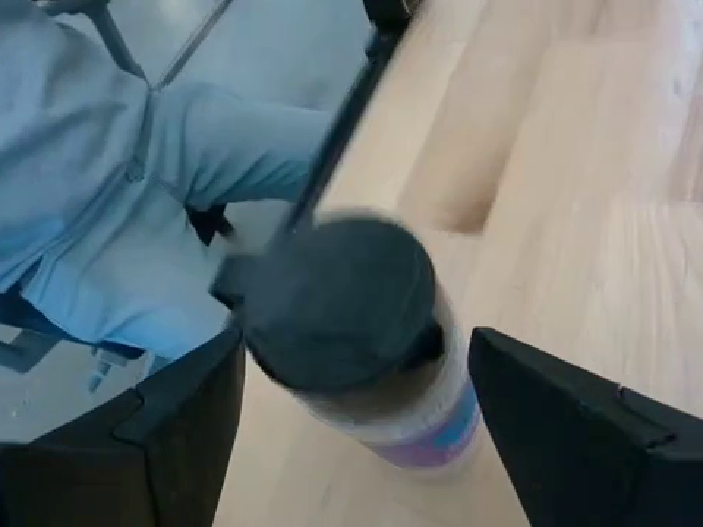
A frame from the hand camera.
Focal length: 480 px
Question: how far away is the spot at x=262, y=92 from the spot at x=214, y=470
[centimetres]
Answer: 185.3

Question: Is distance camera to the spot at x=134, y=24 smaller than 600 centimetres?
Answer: Yes

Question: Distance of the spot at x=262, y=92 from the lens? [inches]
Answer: 70.0

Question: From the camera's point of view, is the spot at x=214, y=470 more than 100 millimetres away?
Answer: No

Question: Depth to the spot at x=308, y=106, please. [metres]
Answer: 1.639

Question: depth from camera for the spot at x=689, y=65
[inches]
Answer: 9.4

